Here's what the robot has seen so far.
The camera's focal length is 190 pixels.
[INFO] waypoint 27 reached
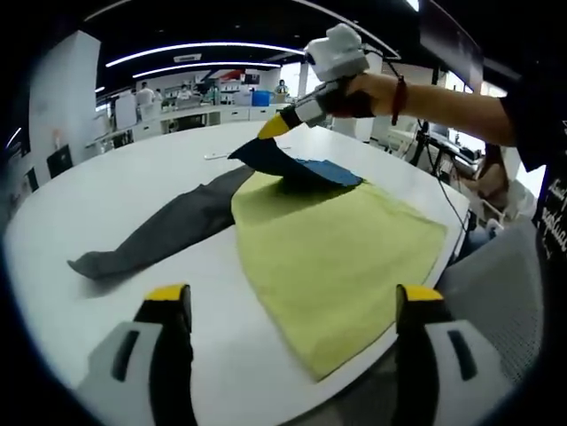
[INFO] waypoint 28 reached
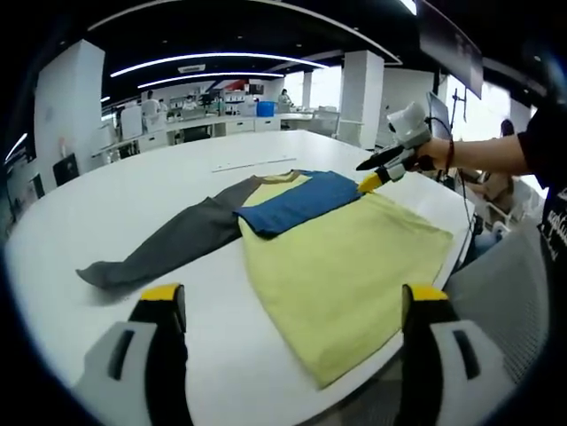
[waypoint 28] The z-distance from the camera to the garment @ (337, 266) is 243 millimeters.
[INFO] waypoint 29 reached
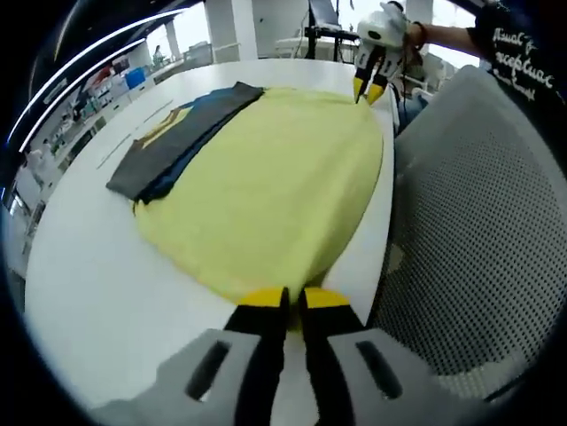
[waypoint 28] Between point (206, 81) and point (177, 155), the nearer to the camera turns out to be point (177, 155).
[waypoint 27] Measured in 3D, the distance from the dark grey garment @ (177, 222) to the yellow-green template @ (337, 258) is 251 millimeters.
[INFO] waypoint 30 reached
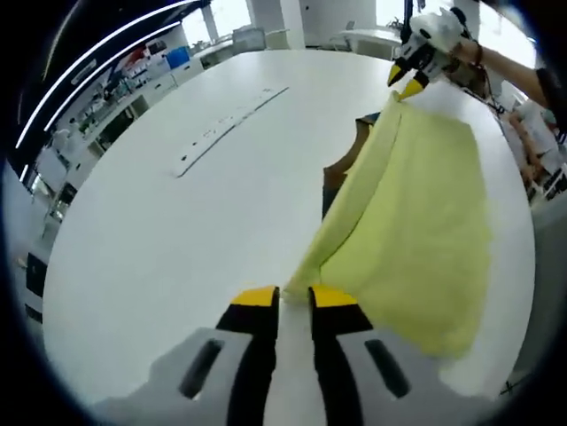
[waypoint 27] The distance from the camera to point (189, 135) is 781 millimeters.
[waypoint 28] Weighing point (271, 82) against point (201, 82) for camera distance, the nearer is point (201, 82).
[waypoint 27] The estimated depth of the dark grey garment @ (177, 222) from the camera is 264 millimeters.
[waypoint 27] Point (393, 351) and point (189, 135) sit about 1035 millimeters from each other.
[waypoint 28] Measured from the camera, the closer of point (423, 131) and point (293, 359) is point (293, 359).
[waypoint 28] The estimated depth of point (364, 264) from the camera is 247 millimeters.
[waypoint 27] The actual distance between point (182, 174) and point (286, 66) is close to 7324 millimeters.
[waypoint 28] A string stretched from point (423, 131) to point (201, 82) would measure 7264 millimeters.
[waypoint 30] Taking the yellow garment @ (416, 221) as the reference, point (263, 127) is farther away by 119 millimeters.
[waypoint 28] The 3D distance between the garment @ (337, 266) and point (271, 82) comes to 7864 millimeters.
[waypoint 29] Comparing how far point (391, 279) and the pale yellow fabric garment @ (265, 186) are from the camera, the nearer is point (391, 279).
